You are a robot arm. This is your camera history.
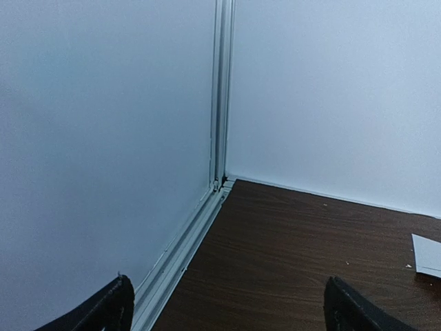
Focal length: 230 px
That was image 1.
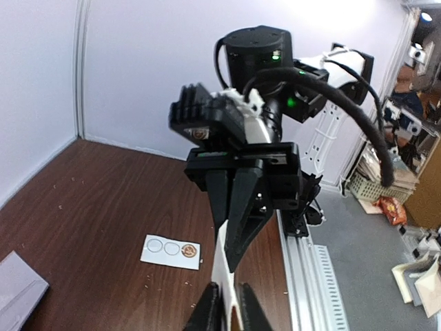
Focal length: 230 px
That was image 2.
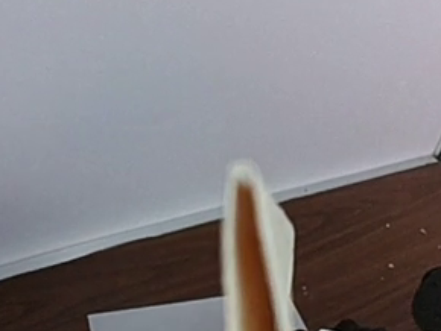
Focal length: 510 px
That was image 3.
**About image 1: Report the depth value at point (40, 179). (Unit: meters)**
0.131 m.

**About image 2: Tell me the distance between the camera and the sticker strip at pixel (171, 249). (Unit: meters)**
0.447 m.

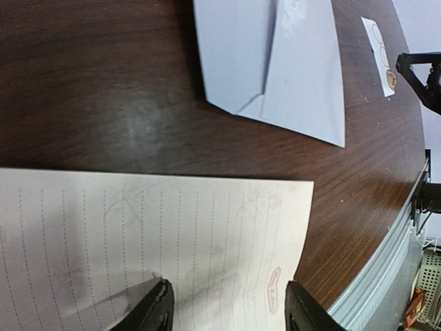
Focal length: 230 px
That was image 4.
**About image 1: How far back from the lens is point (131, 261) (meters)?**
0.262 m.

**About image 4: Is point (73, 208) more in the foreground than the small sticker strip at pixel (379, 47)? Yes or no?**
Yes.

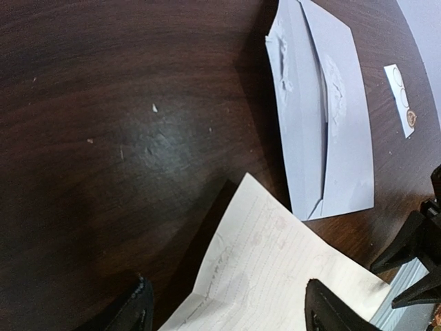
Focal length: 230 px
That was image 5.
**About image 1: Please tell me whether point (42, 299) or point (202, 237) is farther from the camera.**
Point (202, 237).

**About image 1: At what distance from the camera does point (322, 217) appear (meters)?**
0.416 m.

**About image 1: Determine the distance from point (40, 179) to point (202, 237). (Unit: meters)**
0.269 m.

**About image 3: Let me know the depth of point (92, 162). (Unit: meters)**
0.541 m.

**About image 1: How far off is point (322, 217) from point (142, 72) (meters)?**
0.388 m.

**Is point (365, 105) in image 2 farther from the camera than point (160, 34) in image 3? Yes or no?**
Yes.

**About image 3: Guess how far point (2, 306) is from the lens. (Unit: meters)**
0.479 m.

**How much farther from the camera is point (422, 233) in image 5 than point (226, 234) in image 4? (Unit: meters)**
0.072 m.

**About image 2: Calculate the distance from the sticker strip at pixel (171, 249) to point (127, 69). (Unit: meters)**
0.568 m.

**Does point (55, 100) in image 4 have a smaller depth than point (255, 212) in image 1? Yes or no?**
Yes.

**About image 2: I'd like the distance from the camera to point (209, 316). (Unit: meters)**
0.067 m.

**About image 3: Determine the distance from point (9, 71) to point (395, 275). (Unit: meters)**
0.500 m.

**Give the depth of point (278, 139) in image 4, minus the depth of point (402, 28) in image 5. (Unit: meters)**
-0.245 m.

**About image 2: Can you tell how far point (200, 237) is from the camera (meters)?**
0.498 m.

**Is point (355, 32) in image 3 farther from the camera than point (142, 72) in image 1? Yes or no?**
Yes.

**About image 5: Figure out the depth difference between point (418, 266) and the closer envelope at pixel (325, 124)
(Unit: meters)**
0.138 m.

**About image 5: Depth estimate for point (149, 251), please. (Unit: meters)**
0.114 m.

